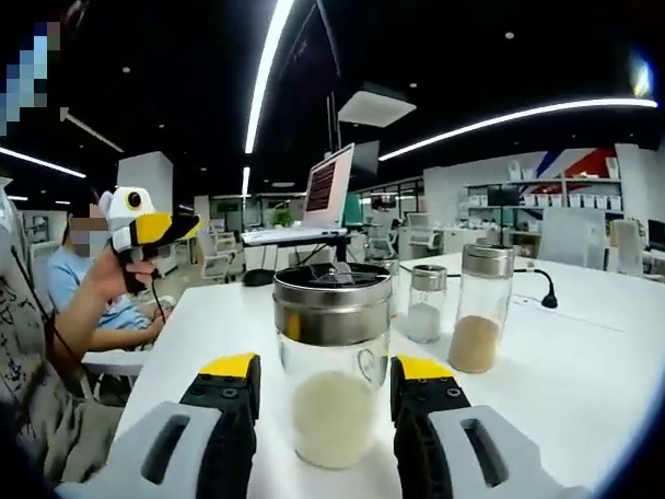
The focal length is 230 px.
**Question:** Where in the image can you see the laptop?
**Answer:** (329, 194)

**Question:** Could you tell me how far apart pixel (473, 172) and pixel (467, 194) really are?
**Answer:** 55 cm.

